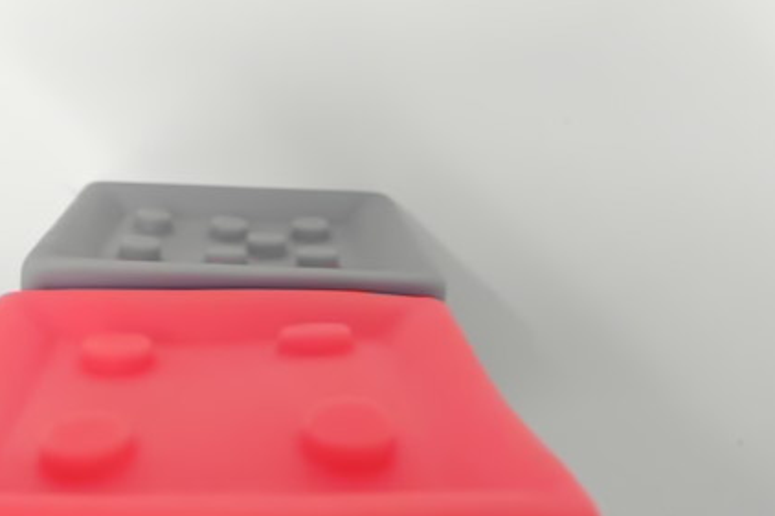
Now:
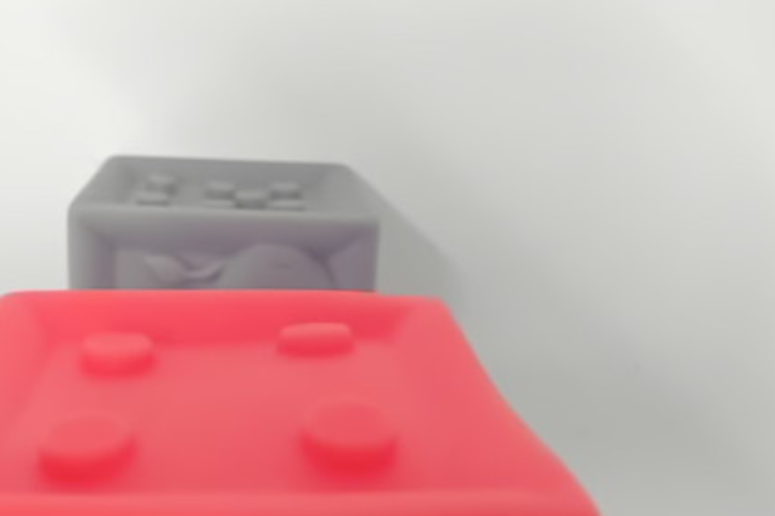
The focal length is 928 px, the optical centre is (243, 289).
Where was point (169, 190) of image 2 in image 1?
[163, 230]
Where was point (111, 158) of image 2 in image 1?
[90, 186]
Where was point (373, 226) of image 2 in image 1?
[437, 285]
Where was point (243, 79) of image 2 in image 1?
[256, 88]
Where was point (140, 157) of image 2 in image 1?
[128, 183]
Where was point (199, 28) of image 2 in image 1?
[202, 24]
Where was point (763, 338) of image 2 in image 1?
out of view
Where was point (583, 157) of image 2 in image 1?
[678, 185]
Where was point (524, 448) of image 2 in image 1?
on the gripper
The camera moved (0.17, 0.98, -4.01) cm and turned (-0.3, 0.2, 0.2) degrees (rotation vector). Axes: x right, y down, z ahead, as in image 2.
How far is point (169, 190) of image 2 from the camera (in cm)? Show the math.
Match in image 1: (163, 230)
Lens distortion: small
Without the rotation = (163, 230) rotated by (0.3, -0.2, -0.2) degrees = (159, 225)
Parallax in y = 225 - 190 = 35 px
Pixels from centre = 225 - 289 = -64 px
Depth = (focal length × move down - pixels from centre × move ahead) / parallax = (928 × 0.98 - (-64) × (-4.01)) / 35 = (909.44 - 256.64) / 35 = 652.8 / 35 = 18.7 cm
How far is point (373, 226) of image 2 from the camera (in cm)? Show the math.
Match in image 1: (437, 285)
Lens distortion: small
Without the rotation = (437, 285) rotated by (0.3, -0.2, -0.2) degrees = (434, 279)
Parallax in x = 434 - 373 = 61 px
Pixels from centre = 434 - 243 = 191 px
Depth = (focal length × move right - pixels from centre × move ahead) / parallax = (928 × 0.17 - 191 × (-4.01)) / 61 = (157.76 - (-765.91)) / 61 = 923.67 / 61 = 15.1 cm
